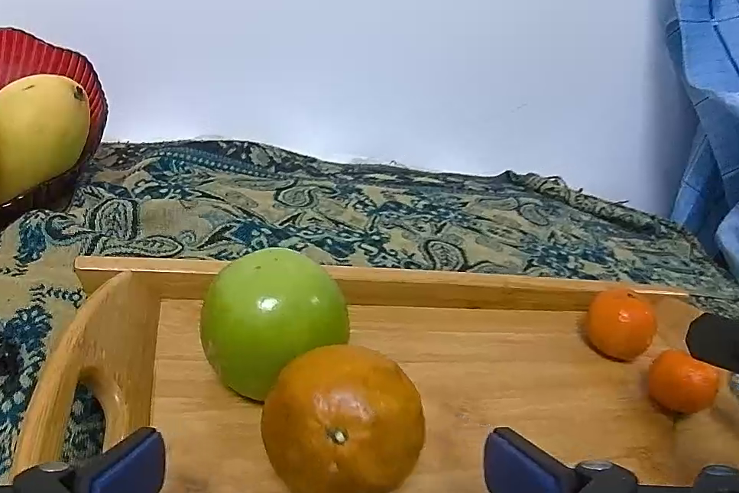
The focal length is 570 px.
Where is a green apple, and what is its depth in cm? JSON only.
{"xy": [274, 319], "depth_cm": 20.4}
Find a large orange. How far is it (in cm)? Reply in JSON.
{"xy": [343, 426], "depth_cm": 16.8}
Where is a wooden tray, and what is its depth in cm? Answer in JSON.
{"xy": [484, 281], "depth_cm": 30.9}
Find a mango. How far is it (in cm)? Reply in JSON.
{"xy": [37, 136], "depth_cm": 32.7}
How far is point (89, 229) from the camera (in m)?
0.324
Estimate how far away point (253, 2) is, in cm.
53.9
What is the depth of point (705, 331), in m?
0.198
